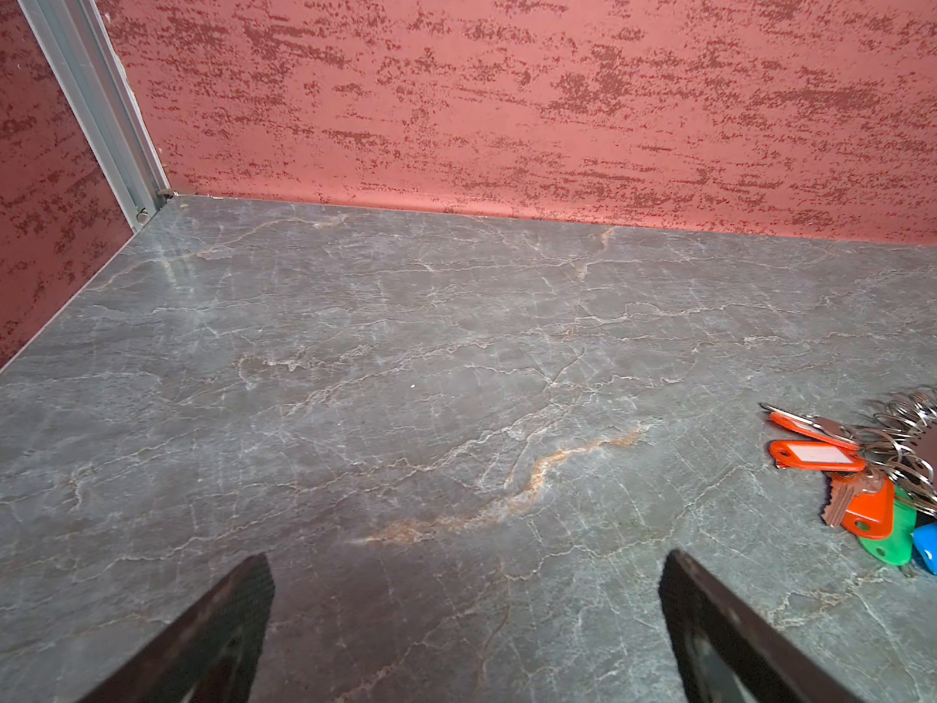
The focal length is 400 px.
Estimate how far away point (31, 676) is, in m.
0.142
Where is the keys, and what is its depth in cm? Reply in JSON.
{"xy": [816, 455], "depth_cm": 23.6}
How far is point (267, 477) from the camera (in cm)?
20.1
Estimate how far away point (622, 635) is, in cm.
16.9
